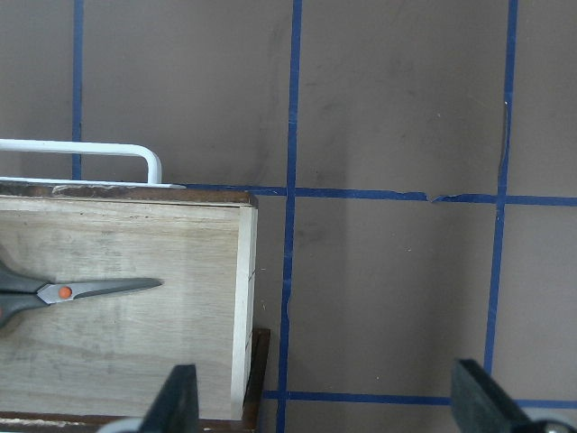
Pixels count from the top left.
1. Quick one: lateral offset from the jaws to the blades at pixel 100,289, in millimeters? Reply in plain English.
About 170 mm left.
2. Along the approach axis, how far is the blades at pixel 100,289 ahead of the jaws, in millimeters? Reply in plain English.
186 mm from the fingertips.
